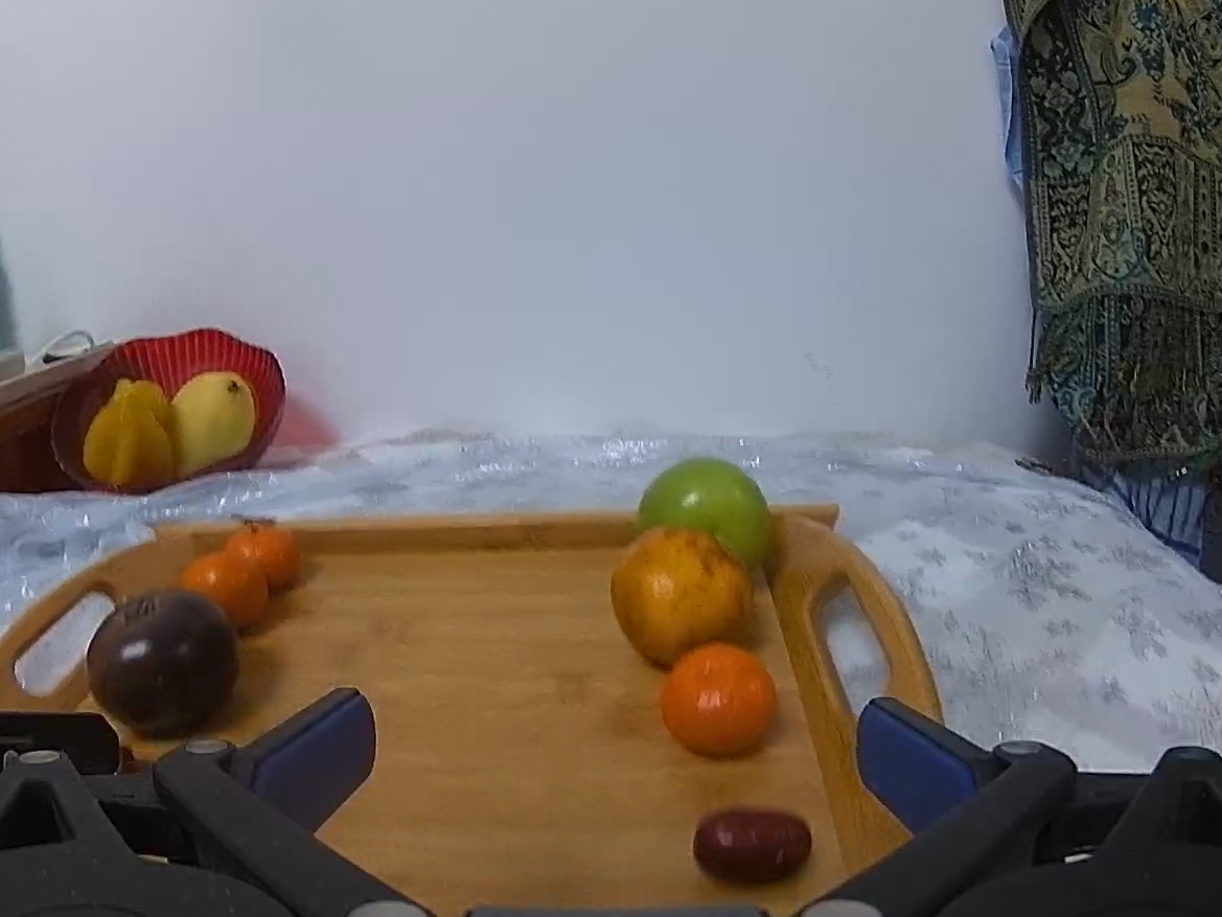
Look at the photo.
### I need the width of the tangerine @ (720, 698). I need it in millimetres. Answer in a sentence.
Width-wise, the tangerine @ (720, 698) comes in at 37 mm.

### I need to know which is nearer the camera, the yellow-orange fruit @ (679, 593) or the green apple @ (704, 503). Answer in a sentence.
Looking at the yellow-orange fruit @ (679, 593) and the green apple @ (704, 503), what sits nearer the lens is the yellow-orange fruit.

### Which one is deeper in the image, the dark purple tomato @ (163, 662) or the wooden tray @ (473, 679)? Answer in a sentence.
In terms of distance to the camera, between the wooden tray @ (473, 679) and the dark purple tomato @ (163, 662) the larger belongs to the wooden tray.

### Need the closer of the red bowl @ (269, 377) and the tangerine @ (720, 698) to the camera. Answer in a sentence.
The nearer to the camera, of the red bowl @ (269, 377) and the tangerine @ (720, 698), is the tangerine.

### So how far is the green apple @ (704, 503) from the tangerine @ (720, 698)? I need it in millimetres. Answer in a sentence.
The Euclidean distance from the green apple @ (704, 503) to the tangerine @ (720, 698) measures 103 mm.

